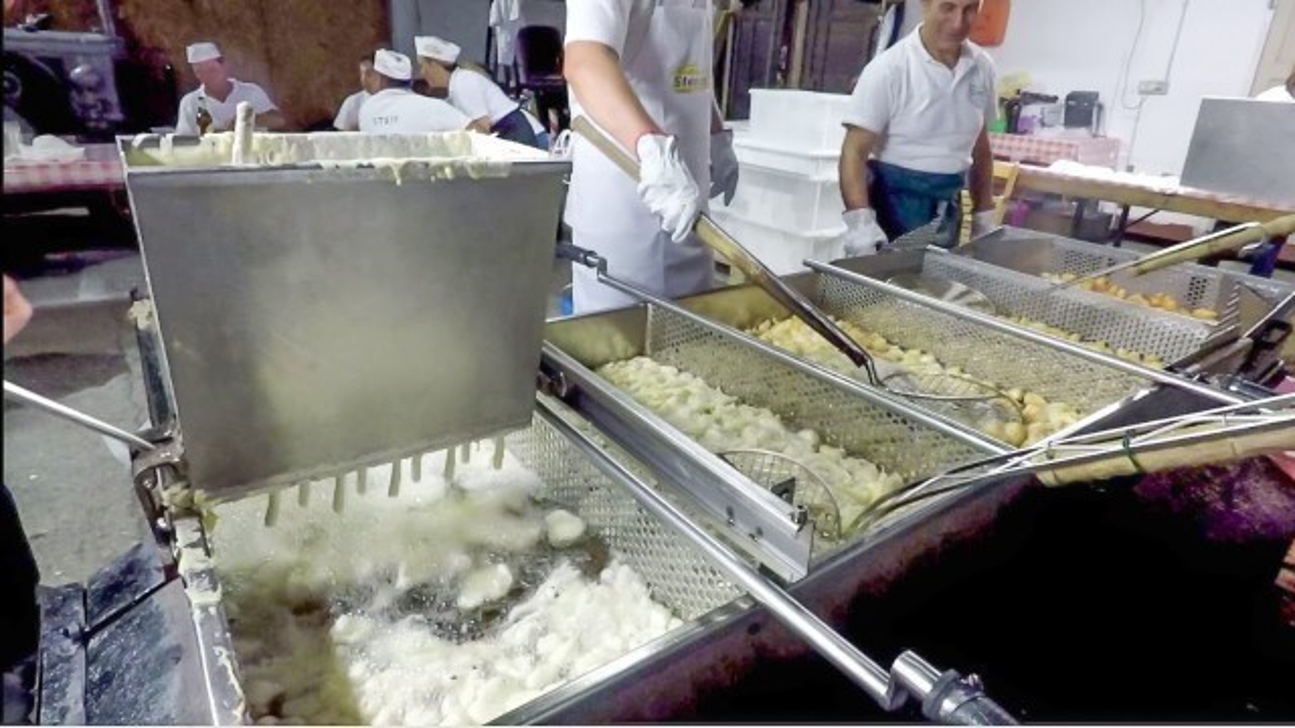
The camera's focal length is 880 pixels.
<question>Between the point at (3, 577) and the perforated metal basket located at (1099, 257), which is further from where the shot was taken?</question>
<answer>the perforated metal basket located at (1099, 257)</answer>
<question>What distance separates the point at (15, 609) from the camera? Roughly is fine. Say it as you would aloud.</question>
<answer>one hundred thirty-nine centimetres</answer>
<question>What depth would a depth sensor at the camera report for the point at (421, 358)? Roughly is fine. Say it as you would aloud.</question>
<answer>one hundred seven centimetres</answer>
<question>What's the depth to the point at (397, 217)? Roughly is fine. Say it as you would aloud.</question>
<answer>one hundred centimetres</answer>
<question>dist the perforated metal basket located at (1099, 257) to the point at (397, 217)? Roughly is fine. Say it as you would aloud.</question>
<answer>one hundred ninety centimetres</answer>
